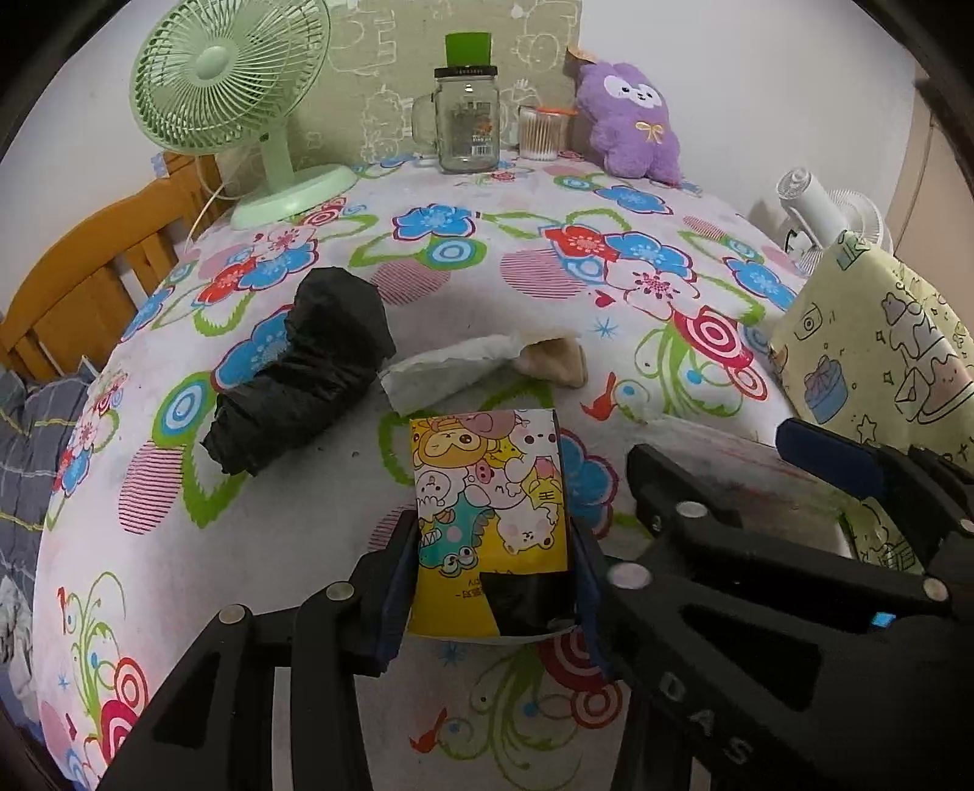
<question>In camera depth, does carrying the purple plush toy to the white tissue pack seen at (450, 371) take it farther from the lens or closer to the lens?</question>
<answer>closer</answer>
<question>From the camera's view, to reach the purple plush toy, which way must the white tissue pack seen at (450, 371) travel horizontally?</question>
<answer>right</answer>
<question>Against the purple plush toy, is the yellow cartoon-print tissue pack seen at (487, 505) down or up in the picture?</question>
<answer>down</answer>
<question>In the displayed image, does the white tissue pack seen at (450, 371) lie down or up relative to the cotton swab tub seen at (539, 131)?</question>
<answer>down</answer>
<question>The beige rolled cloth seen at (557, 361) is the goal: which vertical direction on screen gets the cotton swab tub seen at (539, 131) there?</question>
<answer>down</answer>
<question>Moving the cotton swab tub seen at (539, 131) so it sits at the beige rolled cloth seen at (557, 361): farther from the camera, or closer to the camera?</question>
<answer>closer</answer>
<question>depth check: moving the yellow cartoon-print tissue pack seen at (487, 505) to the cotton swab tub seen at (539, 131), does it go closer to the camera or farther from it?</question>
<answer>farther</answer>
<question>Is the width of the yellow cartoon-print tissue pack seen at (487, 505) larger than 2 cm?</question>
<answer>yes</answer>
